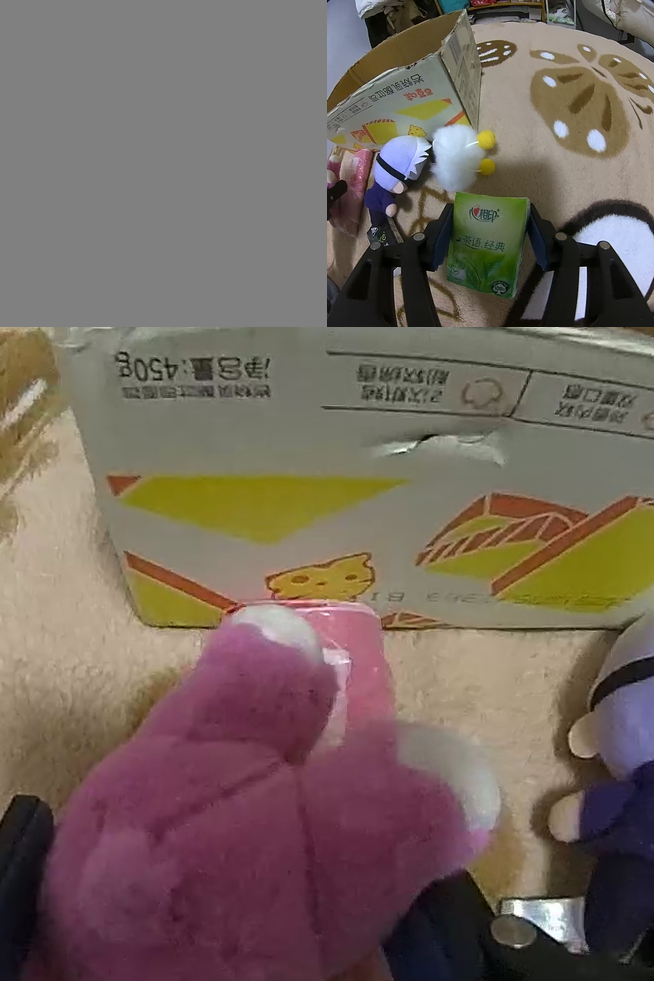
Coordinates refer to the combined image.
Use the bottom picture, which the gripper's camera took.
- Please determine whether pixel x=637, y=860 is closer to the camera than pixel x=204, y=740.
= No
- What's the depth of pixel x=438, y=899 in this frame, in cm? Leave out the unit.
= 8.6
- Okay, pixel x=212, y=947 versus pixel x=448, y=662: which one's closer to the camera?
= pixel x=212, y=947
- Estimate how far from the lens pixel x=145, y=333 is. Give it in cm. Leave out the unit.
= 8.6
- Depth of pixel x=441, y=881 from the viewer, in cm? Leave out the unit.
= 9.0
